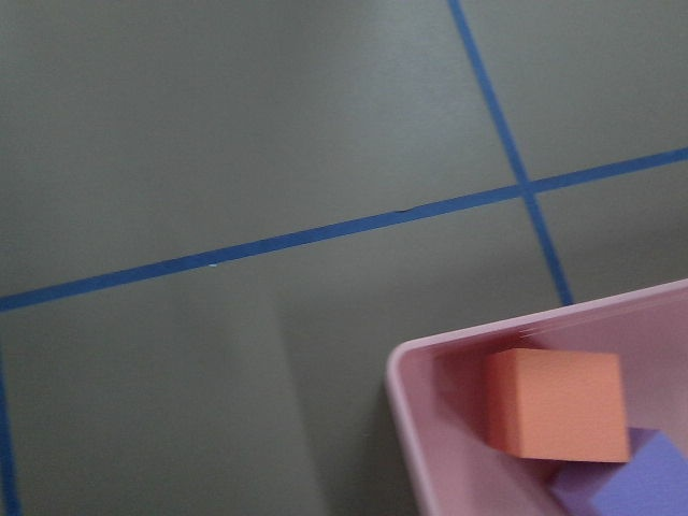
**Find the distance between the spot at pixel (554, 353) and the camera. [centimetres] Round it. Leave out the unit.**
31

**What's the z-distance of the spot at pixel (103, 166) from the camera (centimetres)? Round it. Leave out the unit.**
39

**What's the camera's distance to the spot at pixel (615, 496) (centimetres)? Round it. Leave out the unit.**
29

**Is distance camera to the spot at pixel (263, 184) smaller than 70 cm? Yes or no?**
Yes

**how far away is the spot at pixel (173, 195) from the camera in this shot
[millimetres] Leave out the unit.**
380

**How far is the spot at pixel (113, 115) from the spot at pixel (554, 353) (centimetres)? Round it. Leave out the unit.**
37

